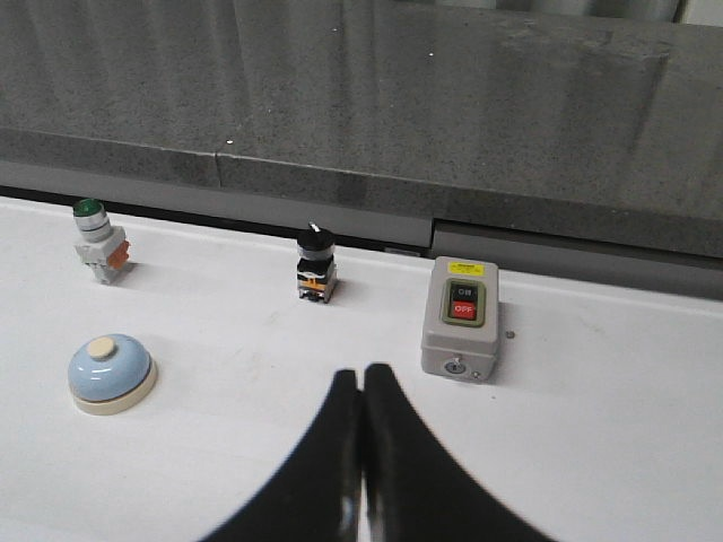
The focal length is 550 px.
the spot at pixel [496, 316] distance to camera = 44.9 centimetres
range to the spot at pixel [432, 225] = 56.8 centimetres
distant one of the spot at pixel [442, 259], the spot at pixel [81, 500] = the spot at pixel [442, 259]
the spot at pixel [358, 426] depth from viewpoint = 8.7 centimetres
